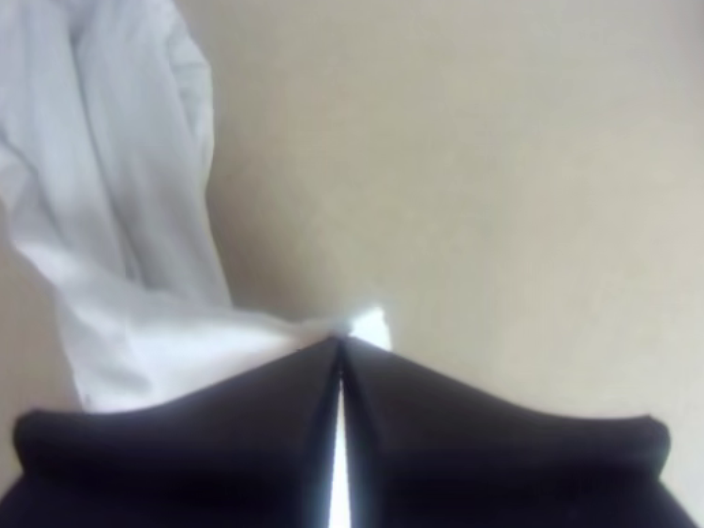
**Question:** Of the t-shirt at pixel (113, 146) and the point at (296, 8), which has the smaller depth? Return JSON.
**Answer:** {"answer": "t-shirt at pixel (113, 146)"}

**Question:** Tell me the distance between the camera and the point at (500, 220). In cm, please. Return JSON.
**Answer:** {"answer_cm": 21.9}

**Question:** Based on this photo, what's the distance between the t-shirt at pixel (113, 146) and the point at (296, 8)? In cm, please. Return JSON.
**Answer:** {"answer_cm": 14.6}

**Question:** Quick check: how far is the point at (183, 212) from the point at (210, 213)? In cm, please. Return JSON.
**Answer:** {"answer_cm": 2.9}

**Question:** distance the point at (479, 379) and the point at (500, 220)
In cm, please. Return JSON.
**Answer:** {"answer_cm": 7.6}

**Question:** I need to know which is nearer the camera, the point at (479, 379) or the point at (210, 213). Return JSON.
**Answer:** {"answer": "point at (479, 379)"}

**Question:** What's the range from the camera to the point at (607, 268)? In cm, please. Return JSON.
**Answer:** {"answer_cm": 20.4}

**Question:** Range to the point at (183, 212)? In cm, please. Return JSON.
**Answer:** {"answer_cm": 21.6}

